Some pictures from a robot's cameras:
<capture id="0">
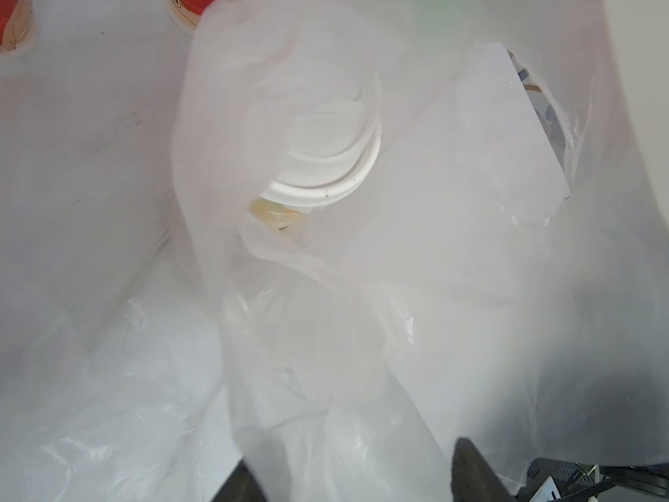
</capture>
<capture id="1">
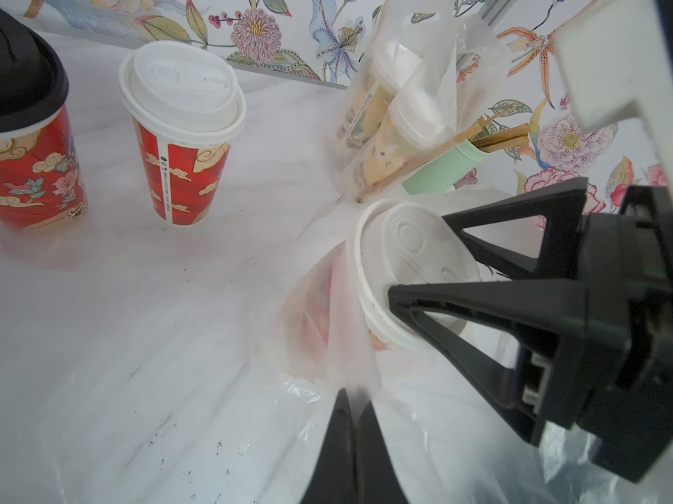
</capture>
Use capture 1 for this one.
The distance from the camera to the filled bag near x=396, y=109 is thirty-six centimetres.
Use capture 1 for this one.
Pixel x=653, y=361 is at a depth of seven centimetres.
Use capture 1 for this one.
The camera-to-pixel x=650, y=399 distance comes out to seven centimetres.
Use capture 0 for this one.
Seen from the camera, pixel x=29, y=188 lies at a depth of twenty-seven centimetres.
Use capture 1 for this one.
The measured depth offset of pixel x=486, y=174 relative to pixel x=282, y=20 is seventeen centimetres.
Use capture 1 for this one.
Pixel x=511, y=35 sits fifty-nine centimetres from the camera.
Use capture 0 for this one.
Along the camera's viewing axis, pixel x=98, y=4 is thirty-two centimetres out.
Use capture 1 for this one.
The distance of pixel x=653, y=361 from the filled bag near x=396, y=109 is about thirty-five centimetres.
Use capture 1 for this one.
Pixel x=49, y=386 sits twenty-six centimetres from the camera.
